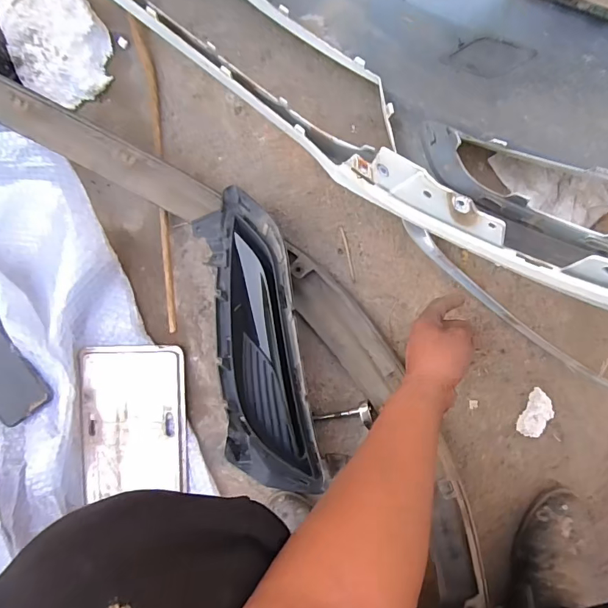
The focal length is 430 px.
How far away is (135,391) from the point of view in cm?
65.4

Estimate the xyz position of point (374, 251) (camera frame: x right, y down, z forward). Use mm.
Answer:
(105, -74, 614)

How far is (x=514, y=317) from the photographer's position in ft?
1.86

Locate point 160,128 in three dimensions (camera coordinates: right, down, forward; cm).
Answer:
(-20.2, -25.1, 66.9)

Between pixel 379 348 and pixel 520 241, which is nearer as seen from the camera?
pixel 520 241

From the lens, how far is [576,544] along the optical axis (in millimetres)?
499

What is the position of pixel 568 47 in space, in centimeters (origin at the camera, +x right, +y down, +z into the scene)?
(34.9, -33.6, 54.3)

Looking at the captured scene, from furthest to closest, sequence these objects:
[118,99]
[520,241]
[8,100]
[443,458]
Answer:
[118,99] → [8,100] → [443,458] → [520,241]

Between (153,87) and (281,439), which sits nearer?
(281,439)

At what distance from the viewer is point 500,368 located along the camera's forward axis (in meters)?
0.57

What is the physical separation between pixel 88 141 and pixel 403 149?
16.22 inches

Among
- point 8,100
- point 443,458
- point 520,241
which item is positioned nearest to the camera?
point 520,241

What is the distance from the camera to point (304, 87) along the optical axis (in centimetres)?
64.7

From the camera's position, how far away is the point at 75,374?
2.171 ft

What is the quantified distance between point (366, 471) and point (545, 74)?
0.56 meters

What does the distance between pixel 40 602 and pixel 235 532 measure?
0.10 metres

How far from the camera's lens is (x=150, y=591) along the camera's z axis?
22.3 centimetres

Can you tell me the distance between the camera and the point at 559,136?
49.9cm

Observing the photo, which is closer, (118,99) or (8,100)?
(8,100)

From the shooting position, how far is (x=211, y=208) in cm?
62.8

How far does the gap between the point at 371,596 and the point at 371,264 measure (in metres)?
0.44

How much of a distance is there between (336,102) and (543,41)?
0.945ft

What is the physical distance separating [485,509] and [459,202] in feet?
1.42
